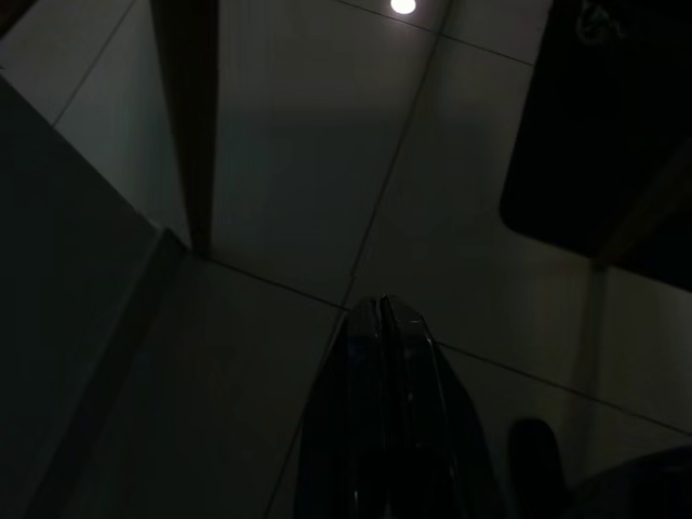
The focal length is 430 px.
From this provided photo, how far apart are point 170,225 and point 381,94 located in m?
0.468

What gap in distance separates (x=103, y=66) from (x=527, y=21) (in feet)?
2.854

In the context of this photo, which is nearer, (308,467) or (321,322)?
(308,467)

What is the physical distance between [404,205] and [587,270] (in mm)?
346

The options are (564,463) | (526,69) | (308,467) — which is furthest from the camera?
(526,69)

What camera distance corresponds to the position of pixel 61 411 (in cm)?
54.2

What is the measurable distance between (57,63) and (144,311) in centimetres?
54.0

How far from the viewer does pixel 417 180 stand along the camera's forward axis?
80.2cm

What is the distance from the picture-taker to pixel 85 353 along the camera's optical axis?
21.81 inches

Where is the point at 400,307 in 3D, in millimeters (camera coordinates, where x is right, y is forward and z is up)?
(12, 95, -10)

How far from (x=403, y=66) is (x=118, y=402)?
79.4 centimetres

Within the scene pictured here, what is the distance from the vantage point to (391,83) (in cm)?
85.7

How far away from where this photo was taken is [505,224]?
2.577ft

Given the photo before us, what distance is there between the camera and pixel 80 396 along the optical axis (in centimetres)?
56.7

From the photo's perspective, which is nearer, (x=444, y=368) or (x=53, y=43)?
(x=444, y=368)

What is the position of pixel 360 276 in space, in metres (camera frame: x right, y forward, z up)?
(0.023, 0.736, -0.025)

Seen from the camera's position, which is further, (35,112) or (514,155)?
(514,155)

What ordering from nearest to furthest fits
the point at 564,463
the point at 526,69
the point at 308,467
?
the point at 308,467 < the point at 564,463 < the point at 526,69

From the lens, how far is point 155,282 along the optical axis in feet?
2.176

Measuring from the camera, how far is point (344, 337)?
0.284 ft

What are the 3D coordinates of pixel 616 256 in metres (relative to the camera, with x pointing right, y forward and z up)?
(0.455, 0.726, 0.008)

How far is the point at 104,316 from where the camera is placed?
570mm

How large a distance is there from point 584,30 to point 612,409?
737 millimetres
